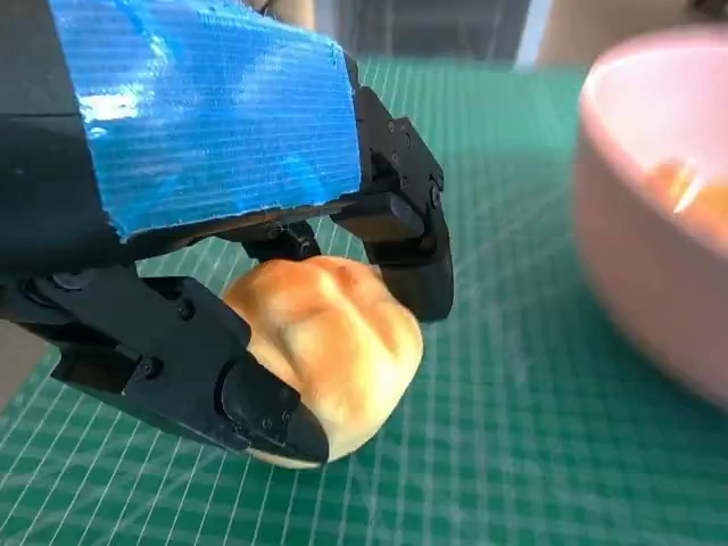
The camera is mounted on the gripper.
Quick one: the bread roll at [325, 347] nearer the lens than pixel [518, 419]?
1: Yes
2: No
1
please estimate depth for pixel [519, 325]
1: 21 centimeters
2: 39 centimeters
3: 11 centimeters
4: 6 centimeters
1
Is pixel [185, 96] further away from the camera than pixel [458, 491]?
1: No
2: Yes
1
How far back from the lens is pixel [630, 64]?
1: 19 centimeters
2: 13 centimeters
1
